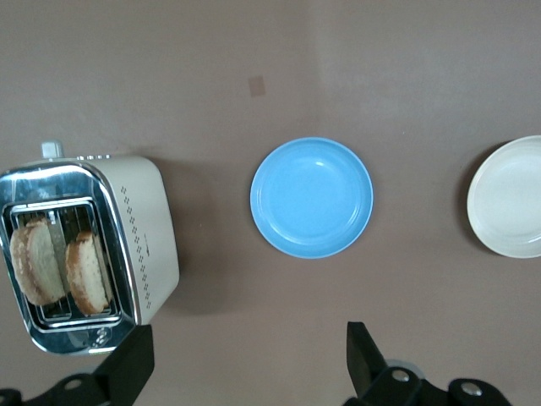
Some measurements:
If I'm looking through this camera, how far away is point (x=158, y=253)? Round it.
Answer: Around 0.49m.
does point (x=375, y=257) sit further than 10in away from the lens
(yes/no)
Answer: Yes
